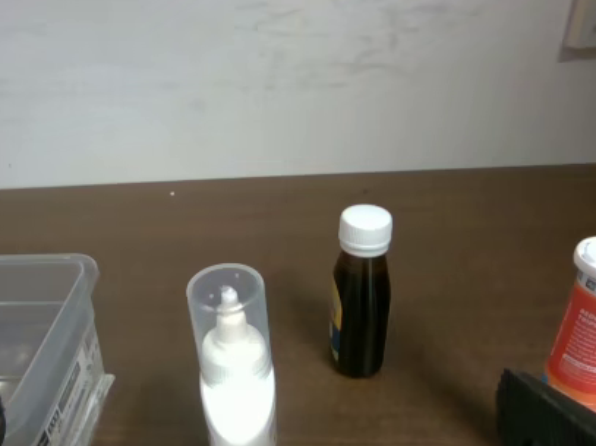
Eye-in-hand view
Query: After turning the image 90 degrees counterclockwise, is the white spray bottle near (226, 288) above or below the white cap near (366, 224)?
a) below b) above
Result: a) below
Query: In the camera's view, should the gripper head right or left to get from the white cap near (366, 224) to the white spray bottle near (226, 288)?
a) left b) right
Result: a) left
